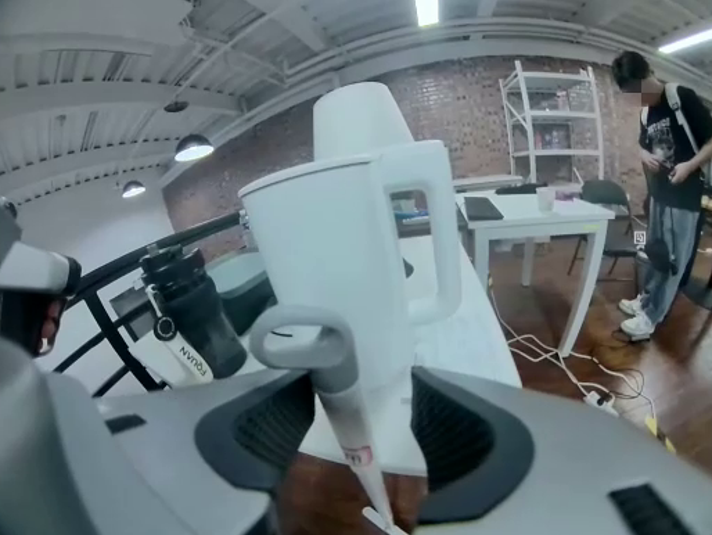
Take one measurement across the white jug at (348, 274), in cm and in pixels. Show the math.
True size ≈ 16.1 cm
Endpoints: (275, 291), (459, 250)
Apparent size = √((459 − 275)² + (291 − 250)²) = 189 px
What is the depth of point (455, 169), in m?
2.563
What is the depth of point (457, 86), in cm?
211.8
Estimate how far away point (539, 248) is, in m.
1.883
